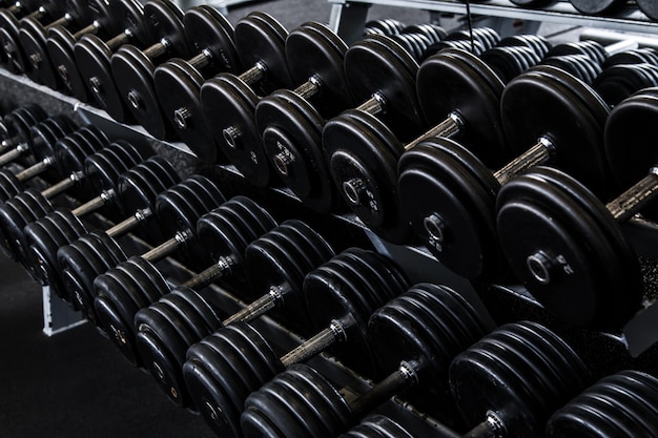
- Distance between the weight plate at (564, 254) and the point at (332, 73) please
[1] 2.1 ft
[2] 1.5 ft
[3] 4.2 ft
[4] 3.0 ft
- 1
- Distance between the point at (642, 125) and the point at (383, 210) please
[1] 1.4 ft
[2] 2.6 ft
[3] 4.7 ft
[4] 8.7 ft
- 1
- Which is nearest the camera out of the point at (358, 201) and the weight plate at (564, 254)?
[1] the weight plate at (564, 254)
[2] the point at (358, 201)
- 1
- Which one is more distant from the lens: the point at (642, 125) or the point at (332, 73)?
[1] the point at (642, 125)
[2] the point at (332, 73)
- 2
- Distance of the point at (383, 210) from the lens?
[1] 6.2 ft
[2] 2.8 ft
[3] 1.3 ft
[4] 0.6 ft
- 1
